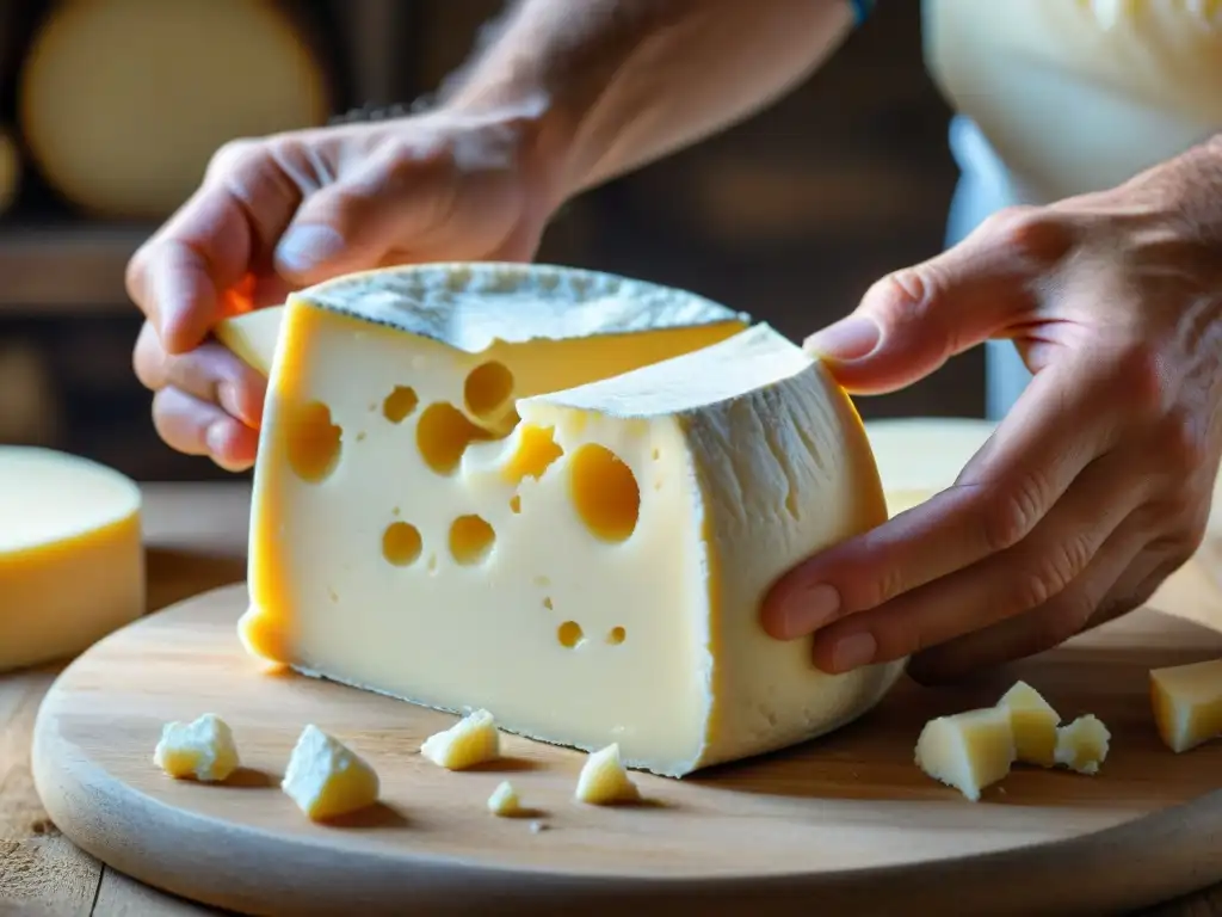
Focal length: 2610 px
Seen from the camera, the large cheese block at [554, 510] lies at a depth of 71.5 cm.
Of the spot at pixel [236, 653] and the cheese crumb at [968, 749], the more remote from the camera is the spot at pixel [236, 653].
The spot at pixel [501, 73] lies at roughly 96.9 cm from the camera.
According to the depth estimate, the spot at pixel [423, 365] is 74.5 cm from the camera.
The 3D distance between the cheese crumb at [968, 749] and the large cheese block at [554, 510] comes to 13.0 cm.
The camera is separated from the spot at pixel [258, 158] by 88.3 cm.
